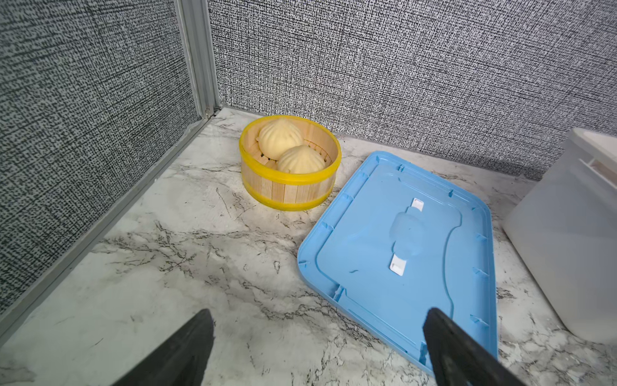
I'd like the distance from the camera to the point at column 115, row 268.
9.3 inches.
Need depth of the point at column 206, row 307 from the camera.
About 8.9 inches.
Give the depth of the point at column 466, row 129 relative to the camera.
It's about 20.9 inches away.
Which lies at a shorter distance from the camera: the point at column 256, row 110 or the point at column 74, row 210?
Looks like the point at column 74, row 210.
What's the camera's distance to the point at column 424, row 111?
Looks like 20.3 inches.
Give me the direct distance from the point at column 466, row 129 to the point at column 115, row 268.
Around 27.5 inches, point to point.
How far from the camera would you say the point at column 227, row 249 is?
Maybe 10.8 inches.
